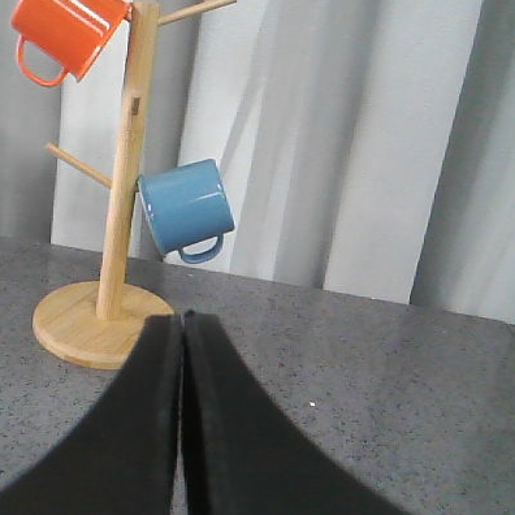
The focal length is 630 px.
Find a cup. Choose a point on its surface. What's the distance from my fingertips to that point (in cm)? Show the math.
Where the fingertips would meet: at (193, 380), depth ≈ 11.7 cm
Cup: at (182, 198), depth ≈ 51.8 cm
Forward = object depth - fingertip depth = 51.8 - 11.7 = 40.1 cm
Right of the fingertips ≈ -0.6 cm
Down from the fingertips ≈ -3.9 cm
Distance = sqrt(forward^2 + right^2 + down^2) = sqrt(40.1^2 + (-0.6)^2 + (-3.9)^2) = 40.3 cm
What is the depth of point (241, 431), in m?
0.08
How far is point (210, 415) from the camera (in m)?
0.08
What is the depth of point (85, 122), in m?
0.68
